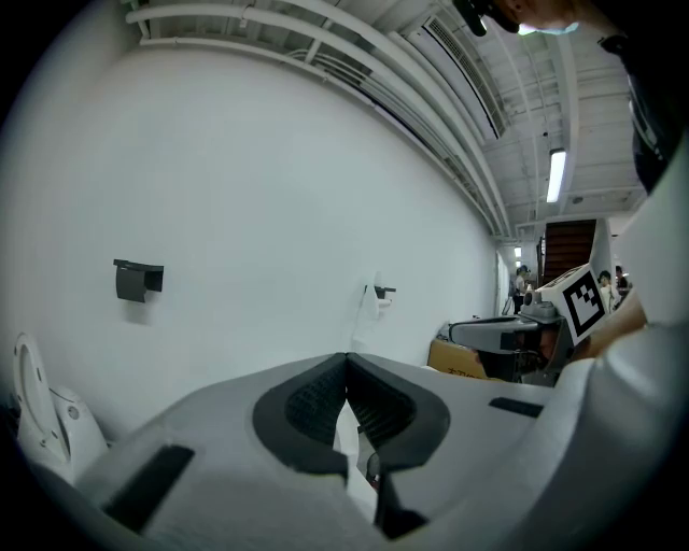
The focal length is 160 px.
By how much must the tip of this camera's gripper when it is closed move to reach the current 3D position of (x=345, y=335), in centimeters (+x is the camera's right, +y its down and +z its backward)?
(-0.4, 28.4, -76.1)

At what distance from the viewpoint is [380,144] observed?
1.034 meters

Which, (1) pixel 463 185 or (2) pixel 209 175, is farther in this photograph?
(1) pixel 463 185

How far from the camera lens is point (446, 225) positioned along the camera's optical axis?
5.042 ft

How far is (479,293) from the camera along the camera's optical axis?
229.2cm

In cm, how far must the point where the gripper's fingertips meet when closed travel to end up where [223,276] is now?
66.9

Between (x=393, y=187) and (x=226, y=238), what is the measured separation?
43.35 inches

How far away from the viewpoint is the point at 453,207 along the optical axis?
5.578 feet

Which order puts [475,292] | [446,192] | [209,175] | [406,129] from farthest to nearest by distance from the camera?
[475,292], [446,192], [406,129], [209,175]

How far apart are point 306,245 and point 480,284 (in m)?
2.995

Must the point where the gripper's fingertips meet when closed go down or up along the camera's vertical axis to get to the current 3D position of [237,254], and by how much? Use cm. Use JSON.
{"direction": "up", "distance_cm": 13.6}

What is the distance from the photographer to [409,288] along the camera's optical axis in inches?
45.96

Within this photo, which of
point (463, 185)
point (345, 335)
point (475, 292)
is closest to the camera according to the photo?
point (345, 335)

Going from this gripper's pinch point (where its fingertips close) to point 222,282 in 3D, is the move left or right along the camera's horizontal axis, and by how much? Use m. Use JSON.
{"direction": "left", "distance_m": 0.495}

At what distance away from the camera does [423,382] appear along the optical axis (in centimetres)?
5.8

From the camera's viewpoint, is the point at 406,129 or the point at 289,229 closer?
the point at 289,229

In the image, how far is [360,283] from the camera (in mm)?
919

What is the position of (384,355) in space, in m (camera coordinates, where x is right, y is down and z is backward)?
(0.281, 0.564, -1.044)

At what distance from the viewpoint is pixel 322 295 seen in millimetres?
799

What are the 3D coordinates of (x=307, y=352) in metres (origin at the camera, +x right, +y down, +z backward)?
(-0.183, 0.388, -0.754)

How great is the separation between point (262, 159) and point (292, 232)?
0.387 metres

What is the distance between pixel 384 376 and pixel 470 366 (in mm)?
1551

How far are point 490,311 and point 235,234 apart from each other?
457.8 cm

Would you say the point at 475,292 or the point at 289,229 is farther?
the point at 475,292

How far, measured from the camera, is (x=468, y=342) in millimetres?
149

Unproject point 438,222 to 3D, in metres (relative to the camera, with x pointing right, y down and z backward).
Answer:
(0.935, -0.522, -1.441)

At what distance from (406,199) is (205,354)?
1.549 metres
